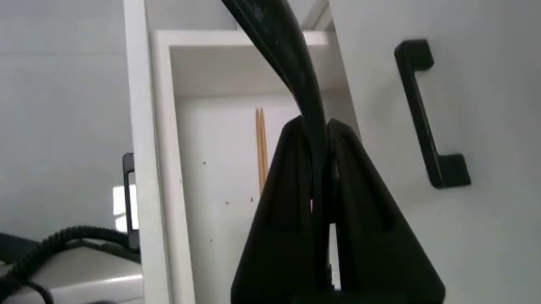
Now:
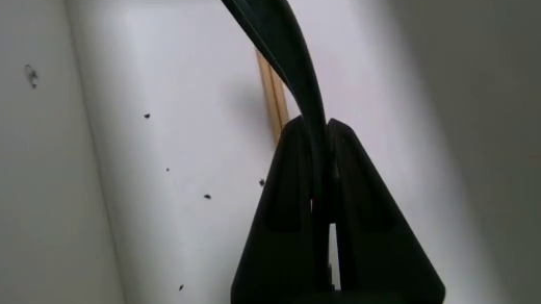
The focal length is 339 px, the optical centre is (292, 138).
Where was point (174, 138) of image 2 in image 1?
[215, 175]
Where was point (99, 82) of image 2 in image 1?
[184, 144]
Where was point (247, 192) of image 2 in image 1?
[245, 203]
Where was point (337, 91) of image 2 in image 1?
hidden
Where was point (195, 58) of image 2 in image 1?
[229, 138]
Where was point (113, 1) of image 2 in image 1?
[195, 107]
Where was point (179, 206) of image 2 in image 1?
[214, 206]
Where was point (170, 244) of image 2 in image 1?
[208, 222]
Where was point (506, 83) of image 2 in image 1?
hidden
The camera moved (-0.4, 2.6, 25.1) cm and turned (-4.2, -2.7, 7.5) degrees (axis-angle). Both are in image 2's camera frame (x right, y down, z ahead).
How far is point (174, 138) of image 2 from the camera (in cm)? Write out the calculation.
Match in image 1: (215, 175)
Lens distortion: small
Corrected for the turn = (215, 175) rotated by (4.2, 2.7, -7.5) degrees = (236, 158)
Parallax in x = 236 − 174 = 62 px
Pixels from centre = 236 − 292 = -56 px
Depth = (focal length × move right − pixels from centre × move ahead) / parallax = (339 × (-0.4) − (-56) × 25.1) / 62 = (-135.6 − (-1405.6)) / 62 = 1270 / 62 = 20.5 cm
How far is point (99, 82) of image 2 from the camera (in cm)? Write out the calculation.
Match in image 1: (184, 144)
Lens distortion: small
Corrected for the turn = (184, 144) rotated by (4.2, 2.7, -7.5) degrees = (201, 132)
Parallax in x = 201 − 99 = 102 px
Pixels from centre = 201 − 292 = -91 px
Depth = (focal length × move right − pixels from centre × move ahead) / parallax = (339 × (-0.4) − (-91) × 25.1) / 102 = (-135.6 − (-2284.1)) / 102 = 2148.5 / 102 = 21.1 cm
